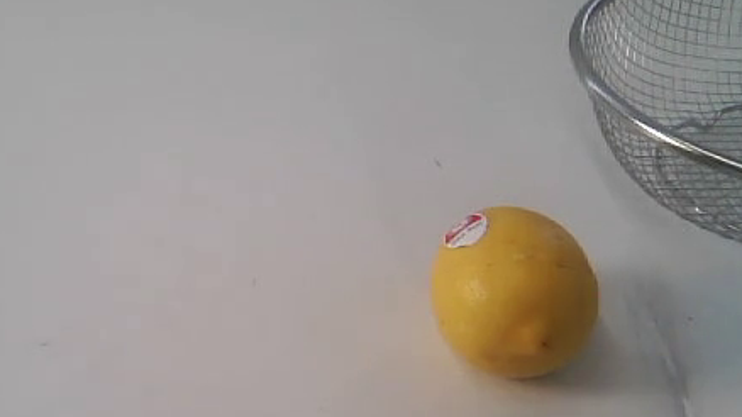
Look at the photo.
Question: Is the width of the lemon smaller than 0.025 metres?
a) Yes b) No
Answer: b

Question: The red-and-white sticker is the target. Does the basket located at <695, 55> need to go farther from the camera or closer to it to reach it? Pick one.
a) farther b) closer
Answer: b

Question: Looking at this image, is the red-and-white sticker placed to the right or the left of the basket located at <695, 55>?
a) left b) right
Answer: a

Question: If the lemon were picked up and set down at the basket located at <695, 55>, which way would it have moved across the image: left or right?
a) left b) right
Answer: b

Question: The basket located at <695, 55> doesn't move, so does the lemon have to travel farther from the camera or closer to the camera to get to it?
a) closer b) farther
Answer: b

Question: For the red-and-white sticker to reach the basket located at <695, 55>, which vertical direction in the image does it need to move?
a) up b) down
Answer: a

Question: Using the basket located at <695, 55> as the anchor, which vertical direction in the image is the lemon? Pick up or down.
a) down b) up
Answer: a

